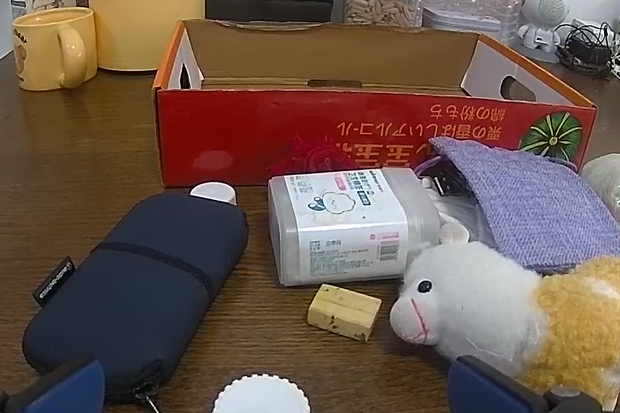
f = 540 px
> Suppose a calibration error shifted a marker from the navy zip pouch to the small yellow block at (344, 313). In which direction is the shift, right or left?
right
> If a robot misplaced the small yellow block at (344, 313) onto the navy zip pouch's location, which direction in the image fixes it, right or left?
right
